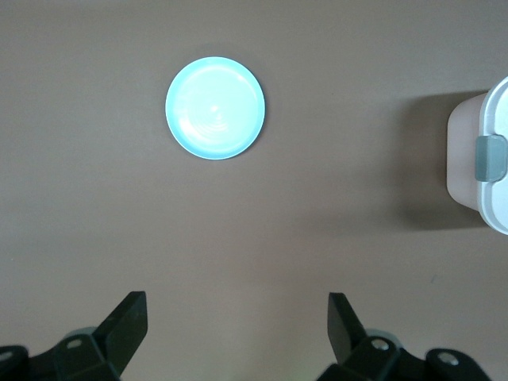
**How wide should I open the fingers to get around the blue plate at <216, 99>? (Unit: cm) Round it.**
Around 18 cm

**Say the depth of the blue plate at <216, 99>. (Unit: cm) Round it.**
Around 57 cm

